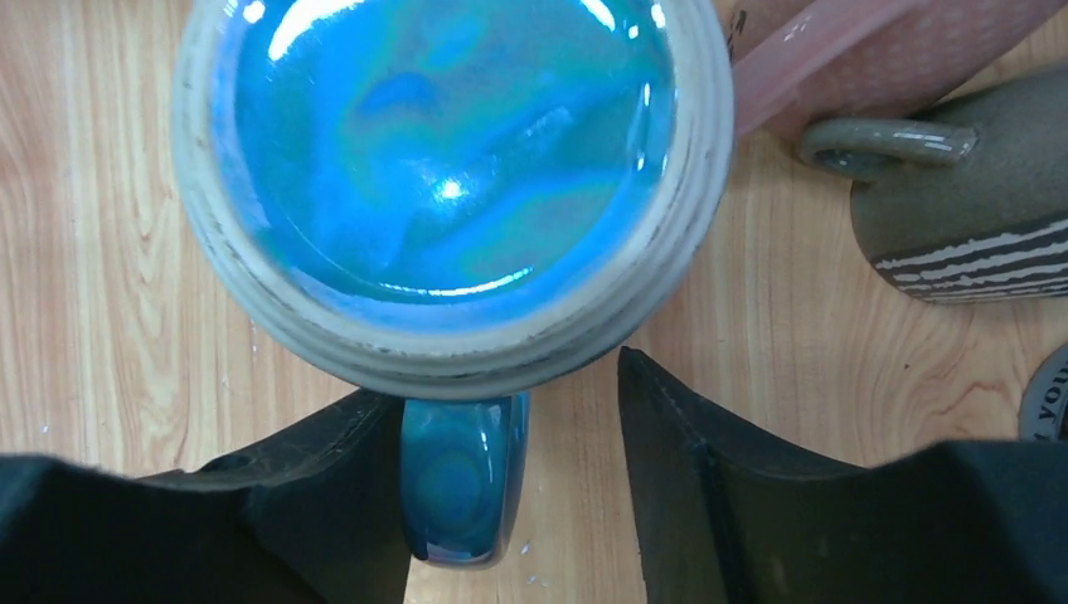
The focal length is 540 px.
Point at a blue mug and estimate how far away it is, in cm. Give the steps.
Location: (454, 156)
Endpoints: (224, 283), (676, 283)
Size in the image = 676 - 224 = 452 px
Physical size ≈ 6.5 cm
Distance = focal length · physical size / size in the image = 540 · 6.5 / 452 = 7.8 cm
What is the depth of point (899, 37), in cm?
12.2
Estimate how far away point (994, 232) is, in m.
0.132
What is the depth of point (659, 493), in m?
0.095
